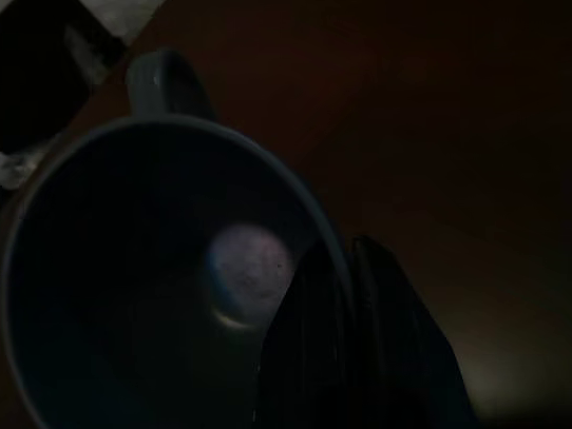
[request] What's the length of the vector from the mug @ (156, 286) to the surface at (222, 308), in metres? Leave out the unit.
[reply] 0.023
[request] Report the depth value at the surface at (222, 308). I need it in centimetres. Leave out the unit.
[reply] 15.1
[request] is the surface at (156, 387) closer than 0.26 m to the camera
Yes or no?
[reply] Yes.
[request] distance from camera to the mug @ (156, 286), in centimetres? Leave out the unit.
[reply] 14.5
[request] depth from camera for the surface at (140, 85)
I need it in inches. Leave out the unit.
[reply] 3.7
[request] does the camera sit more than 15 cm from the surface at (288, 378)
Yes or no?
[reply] No.
